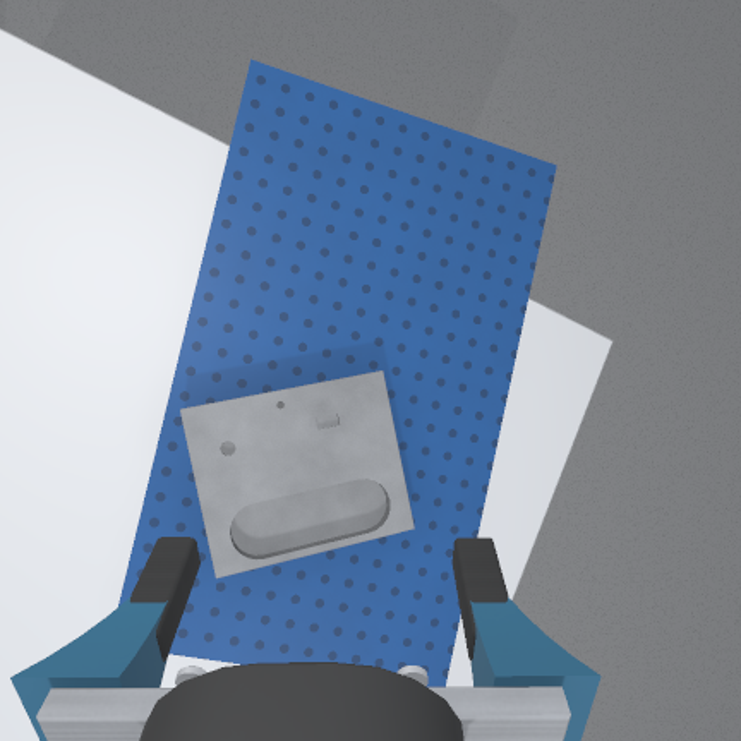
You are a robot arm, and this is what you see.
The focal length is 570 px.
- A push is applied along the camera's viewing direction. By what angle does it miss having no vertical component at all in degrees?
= 78
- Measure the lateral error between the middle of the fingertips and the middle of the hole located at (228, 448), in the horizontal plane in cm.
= 4.0
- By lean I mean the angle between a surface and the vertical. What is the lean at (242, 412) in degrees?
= 90
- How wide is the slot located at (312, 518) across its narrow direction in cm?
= 4.1
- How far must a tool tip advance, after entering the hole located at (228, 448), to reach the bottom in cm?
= 0.5
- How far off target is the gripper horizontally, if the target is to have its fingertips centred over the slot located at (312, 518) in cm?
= 4.5
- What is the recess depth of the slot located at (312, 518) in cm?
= 1.4
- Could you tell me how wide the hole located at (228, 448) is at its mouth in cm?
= 1.0
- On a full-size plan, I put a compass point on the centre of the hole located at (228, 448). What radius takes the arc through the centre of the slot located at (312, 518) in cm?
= 8.0
